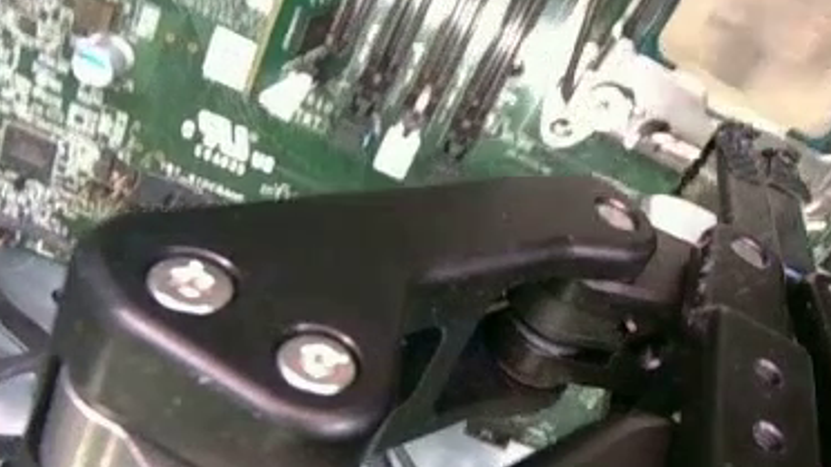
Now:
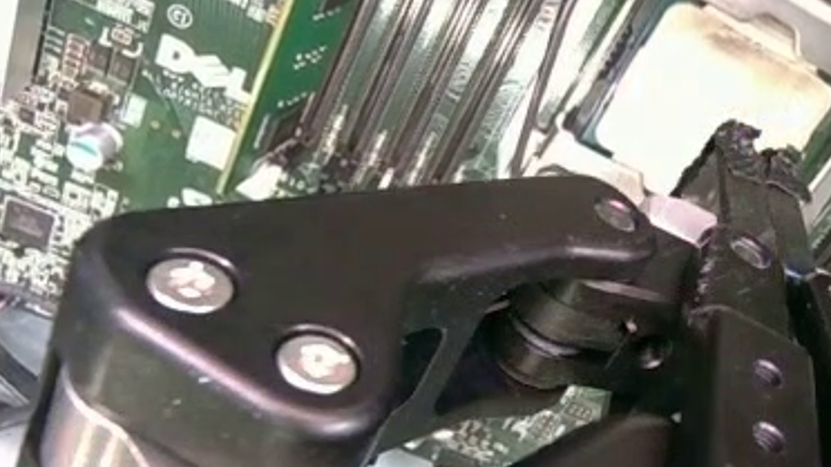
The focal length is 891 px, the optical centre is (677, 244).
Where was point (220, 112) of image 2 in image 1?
[241, 23]
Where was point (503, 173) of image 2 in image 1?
[553, 92]
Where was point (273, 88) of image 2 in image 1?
out of view
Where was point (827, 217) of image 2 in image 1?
out of view
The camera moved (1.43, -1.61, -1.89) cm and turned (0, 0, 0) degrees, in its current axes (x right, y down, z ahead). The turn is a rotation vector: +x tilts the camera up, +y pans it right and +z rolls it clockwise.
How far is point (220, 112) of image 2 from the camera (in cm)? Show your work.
Same point in image 1: (241, 23)
Lens distortion: small
Corrected for the turn = (241, 23) rotated by (0, 0, 0) degrees = (241, 23)
Parallax in y = 23 - 112 = -89 px
Pixels from centre = 23 - 244 = -221 px
Depth = (focal length · move down - pixels from centre · move ahead) / parallax = (891 · (-1.61) - (-221) · (-1.89)) / (-89) = (-1434.51 - 417.69) / (-89) = -1852.2 / (-89) = 20.8 cm
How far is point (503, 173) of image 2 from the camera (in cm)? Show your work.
Same point in image 1: (553, 92)
Lens distortion: small
Corrected for the turn = (553, 92) rotated by (0, 0, 0) degrees = (553, 92)
Parallax in y = 92 - 173 = -81 px
Pixels from centre = 92 - 244 = -152 px
Depth = (focal length · move down - pixels from centre · move ahead) / parallax = (891 · (-1.61) - (-152) · (-1.89)) / (-81) = (-1434.51 - 287.28) / (-81) = -1721.79 / (-81) = 21.3 cm
